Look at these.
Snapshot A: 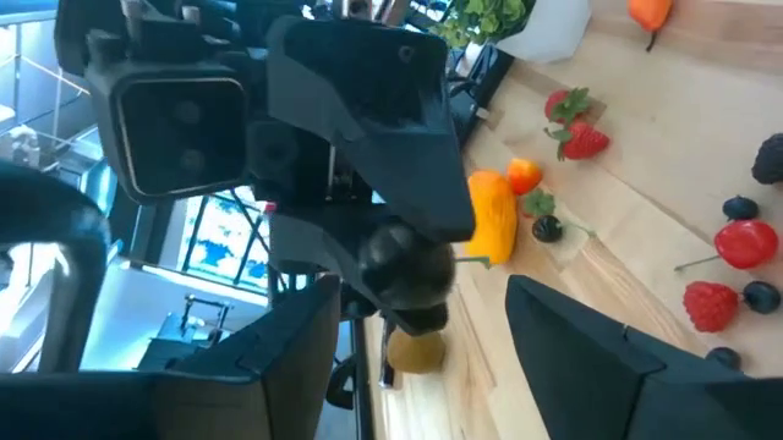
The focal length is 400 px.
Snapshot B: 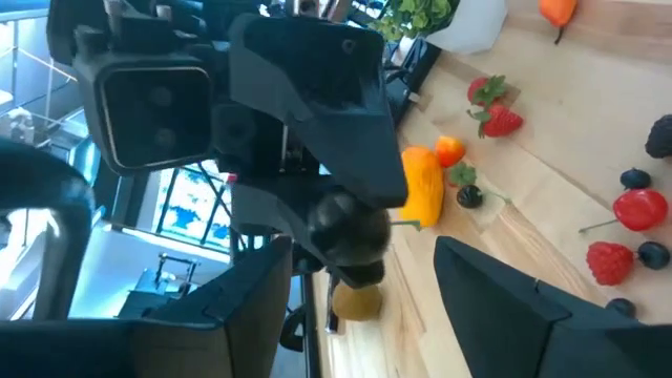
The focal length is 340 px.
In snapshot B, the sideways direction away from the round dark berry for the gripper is left.
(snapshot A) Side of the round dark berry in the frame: right.
